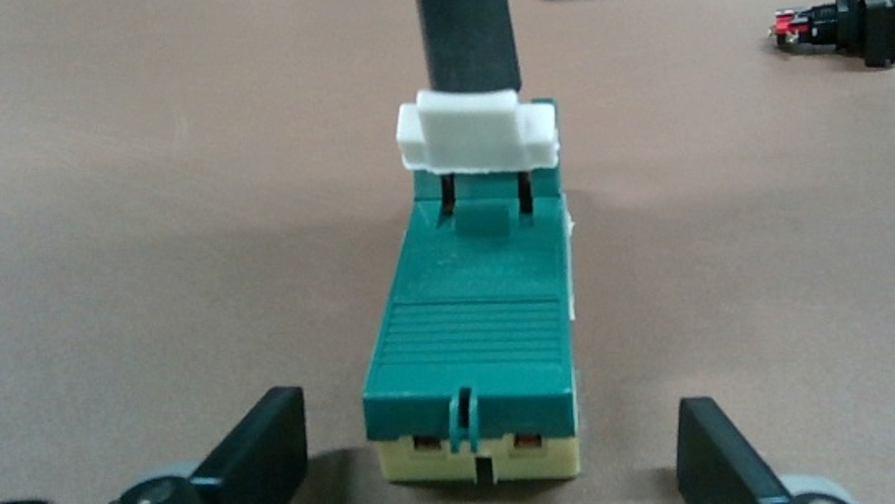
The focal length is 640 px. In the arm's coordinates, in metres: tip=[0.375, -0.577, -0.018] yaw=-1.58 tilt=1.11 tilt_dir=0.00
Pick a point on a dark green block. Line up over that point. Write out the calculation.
Dark green block: at (473, 326)
Going straight down, the gripper lands at: (493, 426)
Offset right in the picture ≈ -0.001 m
Offset up in the picture ≈ -0.004 m
Picture right, in the arm's axes = (cos(yaw), sin(yaw)) = (cos(-1.58), sin(-1.58)) = (-0.009, -1.000)
Picture up, in the arm's axes = (-sin(yaw), cos(yaw)) = (1.000, -0.009)
Move = offset right · picture right + offset up · picture up = -0.001 · (-0.009, -1.000) + (-0.004) · (1.000, -0.009) = (-0.004, 0.001) m
Goal = tip + move = (0.375, -0.577) + (-0.004, 0.001) = (0.371, -0.576) m
Distance to move = √((-0.004)² + 0.001²) = 0.004 m
Lined up already (within 0.02 m)? 0.004 < 0.02, so yes
